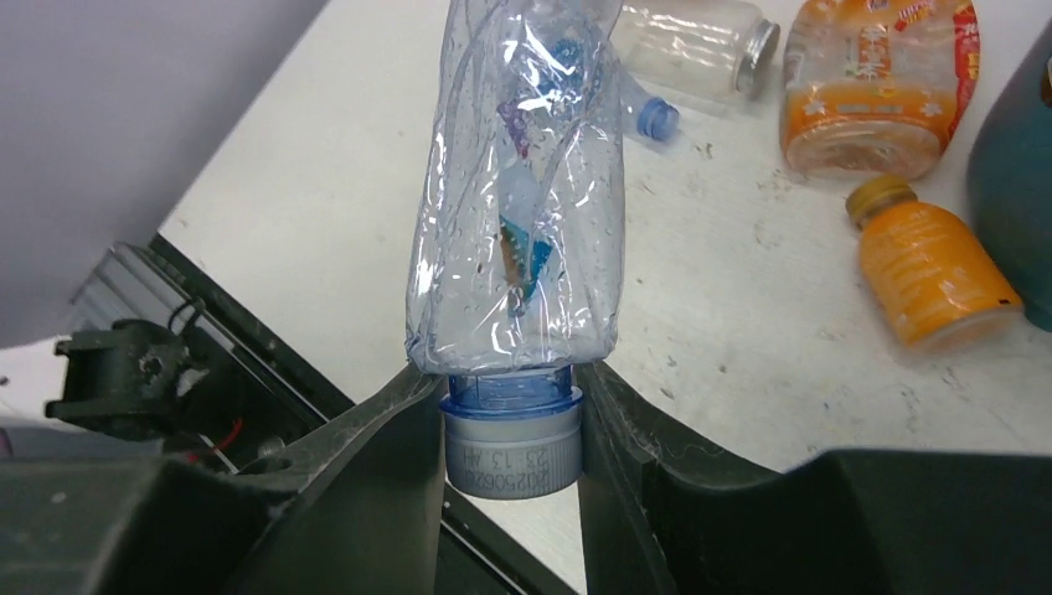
Sliding the small orange bottle at (948, 298) straight sideways out of the frame, which way is the longer trip, left or right? Format: JSON

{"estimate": "left"}

Which way, left or right in the image, would the crushed blue-labelled bottle at (512, 291) be shoved if the small orange bottle at (948, 298) were pushed straight into it? Format: JSON

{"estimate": "left"}

In a camera coordinate system whose z axis points into the scene, would the small orange bottle at (948, 298) sit at a lower z than the crushed blue-labelled bottle at (512, 291)? Format: JSON

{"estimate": "no"}

